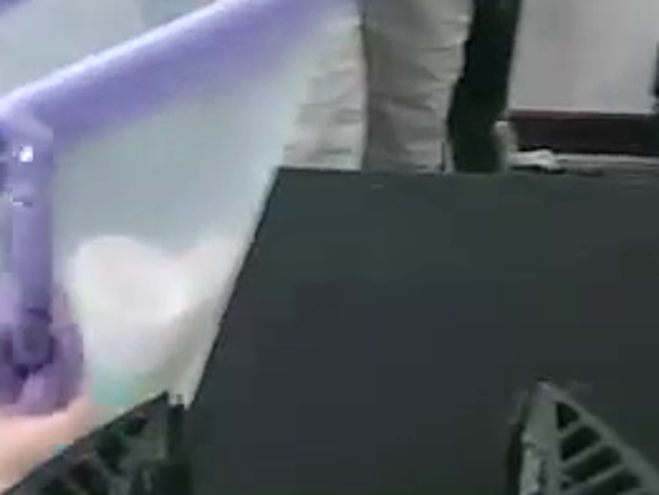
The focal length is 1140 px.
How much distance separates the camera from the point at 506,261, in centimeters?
39.0
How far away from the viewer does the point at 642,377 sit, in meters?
0.347
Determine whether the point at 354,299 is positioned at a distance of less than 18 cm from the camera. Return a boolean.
False
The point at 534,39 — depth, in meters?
1.870
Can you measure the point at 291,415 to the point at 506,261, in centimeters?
10.0
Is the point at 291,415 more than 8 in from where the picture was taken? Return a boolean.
True
